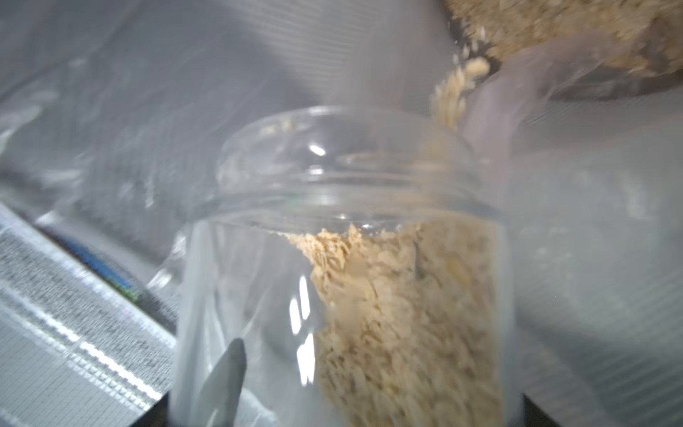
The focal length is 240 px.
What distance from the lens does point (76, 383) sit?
0.290 m

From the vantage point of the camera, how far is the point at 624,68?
0.159 meters

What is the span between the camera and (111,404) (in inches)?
11.79

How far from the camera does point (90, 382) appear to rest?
0.295 m
